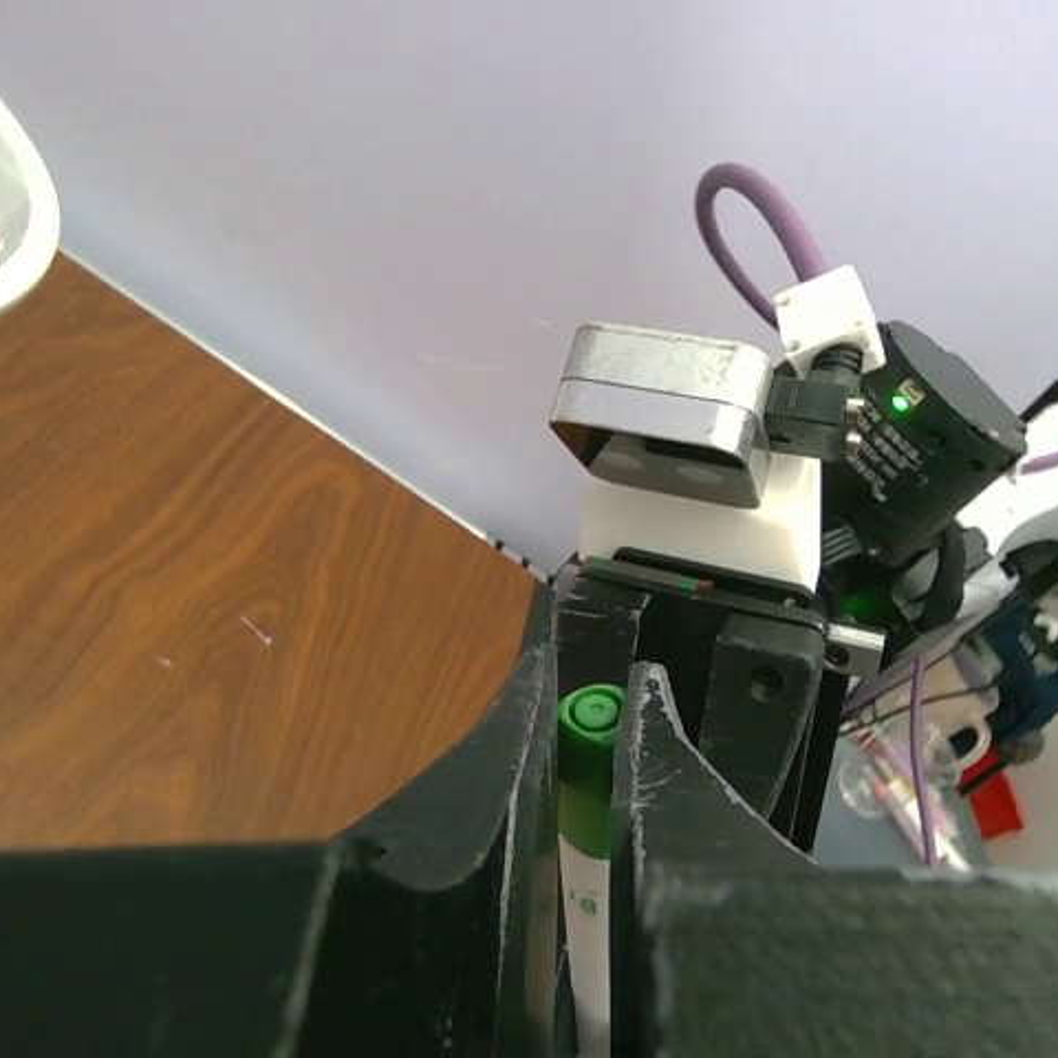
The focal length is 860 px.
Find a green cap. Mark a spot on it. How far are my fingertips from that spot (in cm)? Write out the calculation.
Where the fingertips would meet: at (594, 678), depth ~ 14.8 cm
Green cap: at (591, 710), depth ~ 13.2 cm
Ahead = object depth - fingertip depth = 13.2 - 14.8 = -1.6 cm
Right of the fingertips ~ 0.0 cm
Down from the fingertips ~ 0.2 cm
Total distance = sqrt(ahead**2 + right**2 + down**2) = sqrt((-1.6)**2 + 0.0**2 + 0.2**2) = 1.6 cm
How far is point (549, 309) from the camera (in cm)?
70.2
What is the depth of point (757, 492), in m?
0.19
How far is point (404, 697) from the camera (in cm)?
56.8
